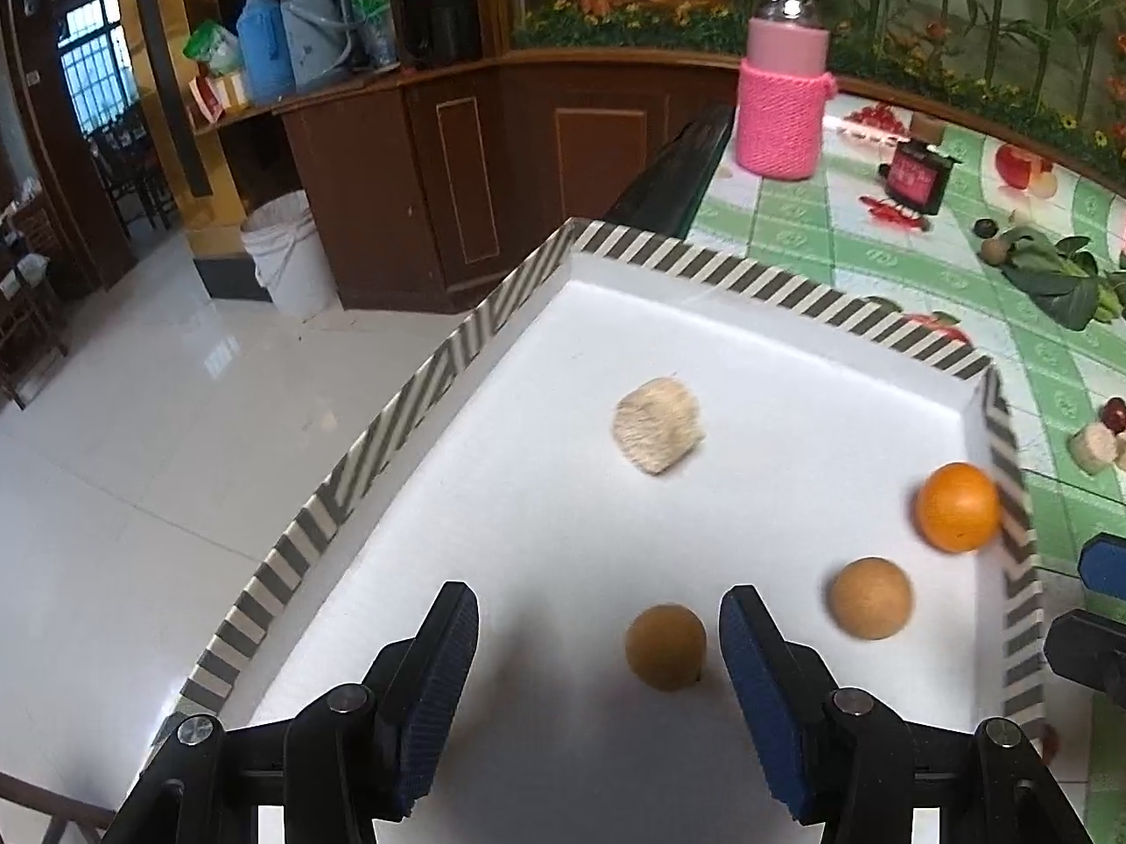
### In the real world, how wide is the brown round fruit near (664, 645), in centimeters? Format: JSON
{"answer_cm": 2.3}

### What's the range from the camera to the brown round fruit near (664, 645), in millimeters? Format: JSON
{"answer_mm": 145}

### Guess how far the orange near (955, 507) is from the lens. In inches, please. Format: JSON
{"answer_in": 6.5}

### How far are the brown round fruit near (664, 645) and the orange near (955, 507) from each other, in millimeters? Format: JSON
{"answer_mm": 119}

